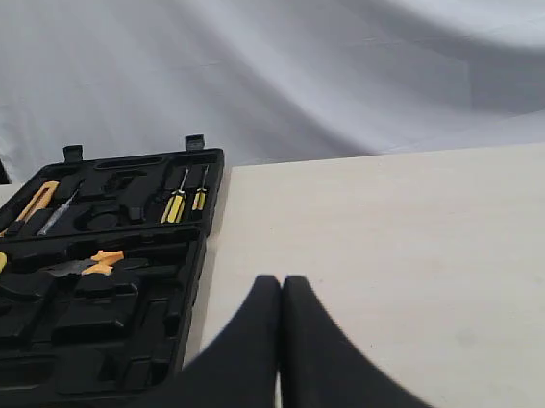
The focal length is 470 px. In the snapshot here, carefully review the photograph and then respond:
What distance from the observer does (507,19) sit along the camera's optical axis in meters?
0.699

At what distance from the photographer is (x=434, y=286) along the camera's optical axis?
0.428 m

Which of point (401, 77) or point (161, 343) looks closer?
point (161, 343)

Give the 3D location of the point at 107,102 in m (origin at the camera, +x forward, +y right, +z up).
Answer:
(0.775, -0.271, 0.167)

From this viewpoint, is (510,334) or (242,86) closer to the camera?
(510,334)

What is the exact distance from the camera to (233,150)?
0.810 metres

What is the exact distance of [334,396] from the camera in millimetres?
66

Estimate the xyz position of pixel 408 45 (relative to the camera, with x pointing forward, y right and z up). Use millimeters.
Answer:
(718, 207, 240)

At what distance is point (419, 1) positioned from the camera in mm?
689

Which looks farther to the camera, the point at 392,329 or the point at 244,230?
the point at 244,230

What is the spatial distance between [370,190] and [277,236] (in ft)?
0.481

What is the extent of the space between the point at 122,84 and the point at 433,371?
629 millimetres

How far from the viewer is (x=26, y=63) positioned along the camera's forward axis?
2.438ft

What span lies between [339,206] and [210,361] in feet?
1.648

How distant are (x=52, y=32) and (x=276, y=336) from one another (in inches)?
30.36

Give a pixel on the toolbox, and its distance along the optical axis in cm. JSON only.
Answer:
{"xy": [179, 302], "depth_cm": 40.0}

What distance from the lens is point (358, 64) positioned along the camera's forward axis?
0.733 metres

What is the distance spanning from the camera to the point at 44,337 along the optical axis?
395 millimetres
